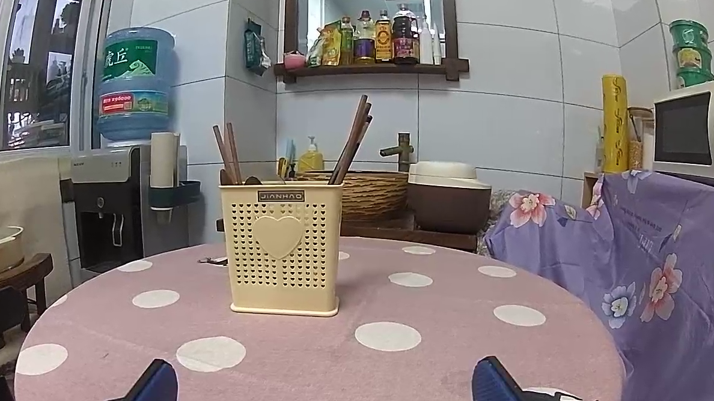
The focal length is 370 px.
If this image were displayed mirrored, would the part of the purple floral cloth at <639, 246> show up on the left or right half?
left

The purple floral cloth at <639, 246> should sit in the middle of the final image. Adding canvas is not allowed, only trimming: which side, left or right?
left

